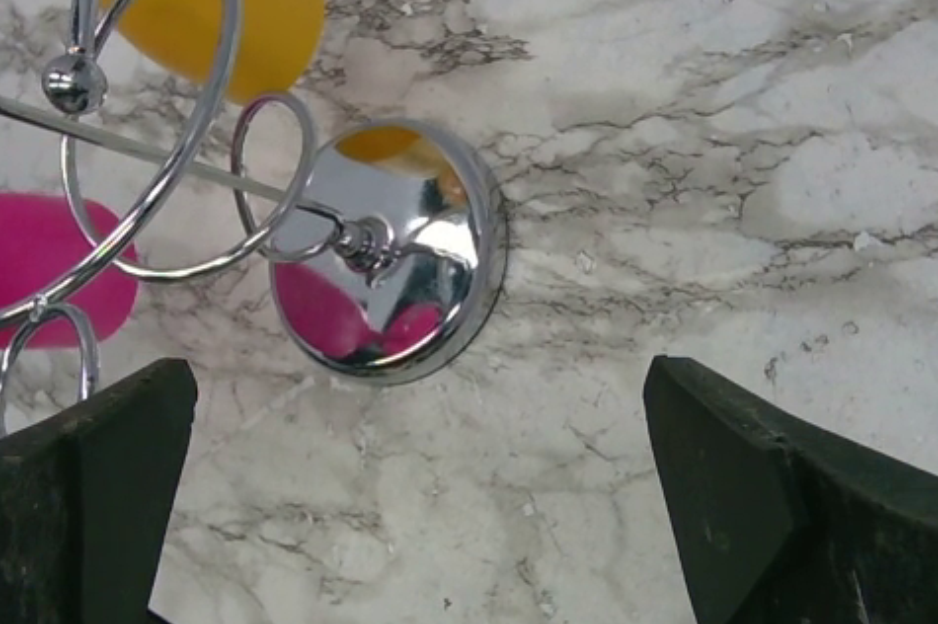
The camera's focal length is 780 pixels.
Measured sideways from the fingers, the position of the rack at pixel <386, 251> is 26 mm left.
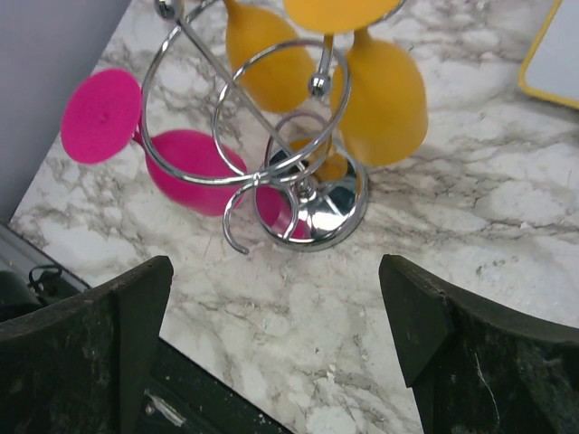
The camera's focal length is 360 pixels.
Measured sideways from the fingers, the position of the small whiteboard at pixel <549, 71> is 271 mm right.
